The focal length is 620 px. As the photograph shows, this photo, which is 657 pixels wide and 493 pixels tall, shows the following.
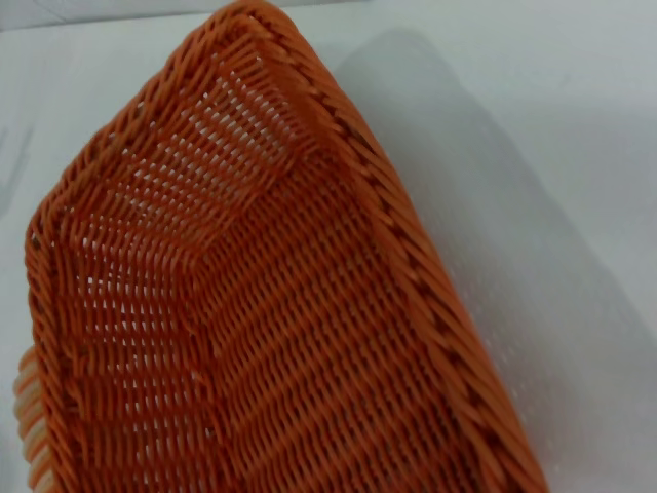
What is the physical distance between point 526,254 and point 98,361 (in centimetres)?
22.2

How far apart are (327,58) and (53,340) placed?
0.731ft

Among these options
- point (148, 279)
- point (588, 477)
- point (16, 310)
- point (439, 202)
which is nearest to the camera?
point (588, 477)

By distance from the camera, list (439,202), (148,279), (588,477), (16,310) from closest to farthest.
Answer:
(588,477), (439,202), (148,279), (16,310)

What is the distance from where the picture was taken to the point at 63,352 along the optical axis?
0.32 m

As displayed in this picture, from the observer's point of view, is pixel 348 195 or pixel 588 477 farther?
pixel 348 195

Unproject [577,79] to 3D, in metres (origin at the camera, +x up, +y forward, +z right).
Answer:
(0.075, 0.280, 0.108)

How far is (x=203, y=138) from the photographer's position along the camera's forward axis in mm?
343

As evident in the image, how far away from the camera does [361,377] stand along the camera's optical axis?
297mm

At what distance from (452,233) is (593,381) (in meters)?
0.09

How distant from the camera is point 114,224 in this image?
357 mm

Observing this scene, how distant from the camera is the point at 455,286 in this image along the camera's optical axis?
286 millimetres

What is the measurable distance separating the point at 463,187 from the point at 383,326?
0.252ft

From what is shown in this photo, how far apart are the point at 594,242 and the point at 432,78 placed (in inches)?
4.99

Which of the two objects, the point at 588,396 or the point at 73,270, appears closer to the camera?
the point at 588,396

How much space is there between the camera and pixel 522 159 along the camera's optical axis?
0.935 ft

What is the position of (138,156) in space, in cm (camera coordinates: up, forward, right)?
(4.9, 33.6, -10.6)

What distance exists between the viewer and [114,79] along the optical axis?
0.53 meters

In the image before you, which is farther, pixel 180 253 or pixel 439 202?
pixel 180 253

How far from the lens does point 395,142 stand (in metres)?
0.33

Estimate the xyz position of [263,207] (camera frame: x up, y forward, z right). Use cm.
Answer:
(2.4, 37.1, -4.3)

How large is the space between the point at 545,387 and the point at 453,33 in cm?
18.8

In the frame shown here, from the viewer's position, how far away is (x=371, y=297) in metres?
0.31
